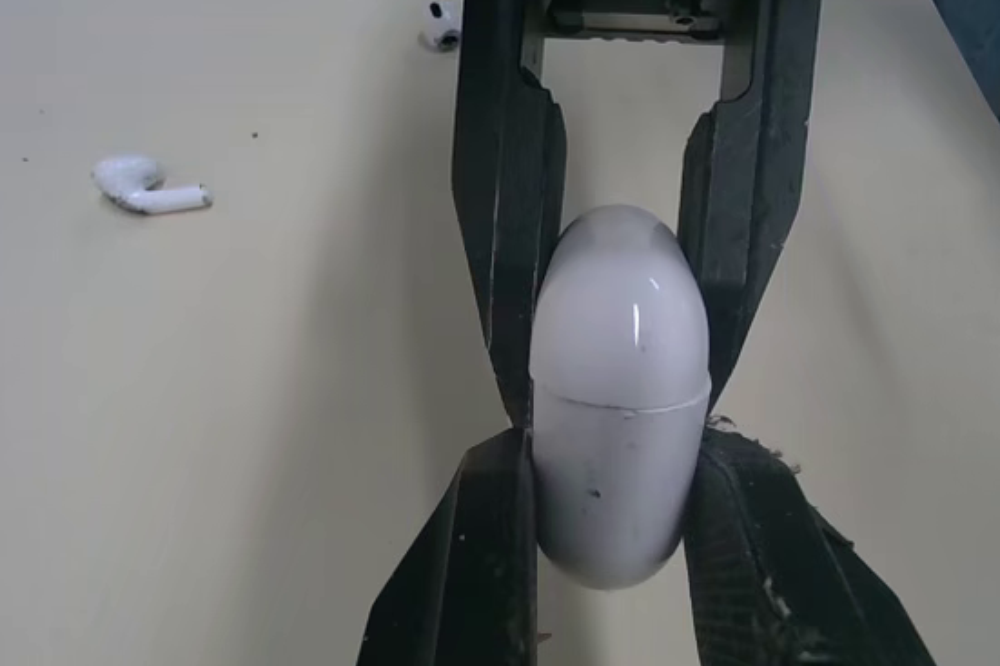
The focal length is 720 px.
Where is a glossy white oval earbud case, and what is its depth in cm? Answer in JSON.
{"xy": [619, 421], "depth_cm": 7.5}
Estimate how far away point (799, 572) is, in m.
0.065
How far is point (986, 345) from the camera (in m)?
0.179
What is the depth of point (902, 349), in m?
0.178
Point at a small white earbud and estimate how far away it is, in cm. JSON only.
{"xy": [151, 187], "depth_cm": 20.6}
